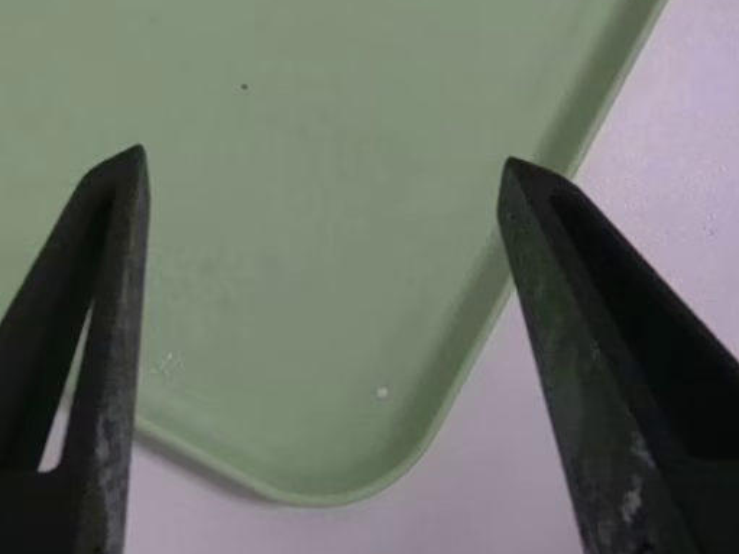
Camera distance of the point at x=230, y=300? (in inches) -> 9.5 inches
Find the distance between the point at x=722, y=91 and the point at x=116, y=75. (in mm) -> 173 millimeters
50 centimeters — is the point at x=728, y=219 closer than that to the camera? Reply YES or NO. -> YES
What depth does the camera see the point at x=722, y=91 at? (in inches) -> 11.1 inches
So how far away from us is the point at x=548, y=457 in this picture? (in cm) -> 27.1 centimeters
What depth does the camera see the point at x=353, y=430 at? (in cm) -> 25.3 centimeters
